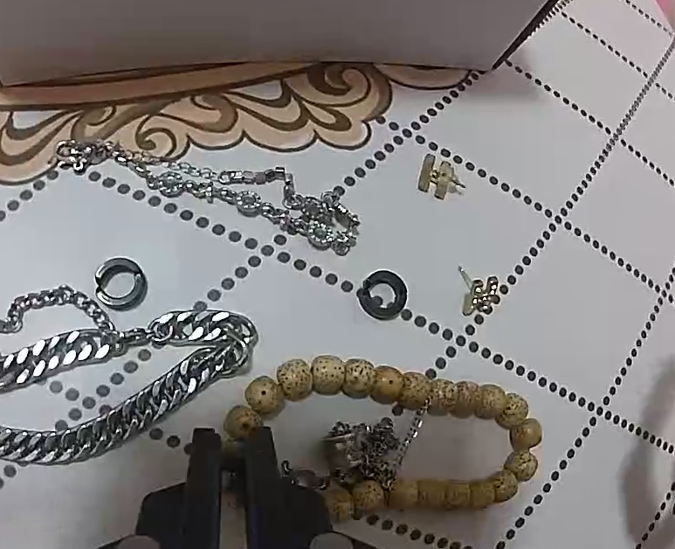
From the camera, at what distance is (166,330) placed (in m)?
0.13

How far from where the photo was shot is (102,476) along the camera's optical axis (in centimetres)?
11.8

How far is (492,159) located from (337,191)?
0.197 ft

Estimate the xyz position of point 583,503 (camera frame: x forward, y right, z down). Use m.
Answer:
(0.157, 0.087, 0.074)

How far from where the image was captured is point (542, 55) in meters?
0.20

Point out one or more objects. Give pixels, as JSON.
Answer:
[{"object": "thin silver chain", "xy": [223, 191]}, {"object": "tan bead bracelet", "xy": [397, 383]}, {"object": "heavy silver curb chain", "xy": [92, 392]}]

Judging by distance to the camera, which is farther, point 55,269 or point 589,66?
point 589,66

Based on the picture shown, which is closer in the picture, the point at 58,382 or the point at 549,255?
the point at 58,382

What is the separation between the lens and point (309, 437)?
0.14 m

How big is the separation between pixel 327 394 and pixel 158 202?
69 mm

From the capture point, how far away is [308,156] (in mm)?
157

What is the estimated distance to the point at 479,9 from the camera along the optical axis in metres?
0.15

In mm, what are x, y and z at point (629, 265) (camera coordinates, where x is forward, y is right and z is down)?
(187, 115, -5)

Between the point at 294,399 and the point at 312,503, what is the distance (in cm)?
4.5

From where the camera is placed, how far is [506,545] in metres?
0.14

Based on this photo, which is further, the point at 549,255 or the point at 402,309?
the point at 549,255

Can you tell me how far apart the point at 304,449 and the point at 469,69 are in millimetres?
144

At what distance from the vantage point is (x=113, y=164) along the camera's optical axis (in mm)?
139
